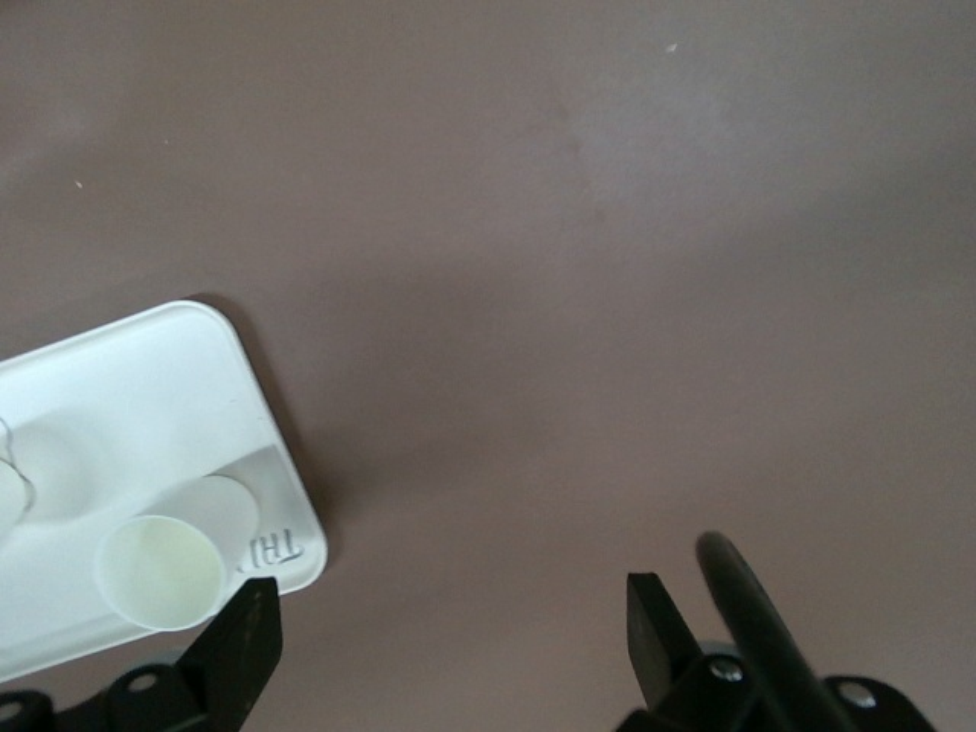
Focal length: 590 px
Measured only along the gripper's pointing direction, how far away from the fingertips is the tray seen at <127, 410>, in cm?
Roughly 24.6cm.
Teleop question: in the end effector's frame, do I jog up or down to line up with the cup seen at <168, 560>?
Down.
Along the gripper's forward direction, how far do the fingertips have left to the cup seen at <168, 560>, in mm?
Roughly 214mm.
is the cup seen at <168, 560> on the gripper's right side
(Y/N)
N.
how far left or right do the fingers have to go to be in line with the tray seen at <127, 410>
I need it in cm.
23.9cm to the left.
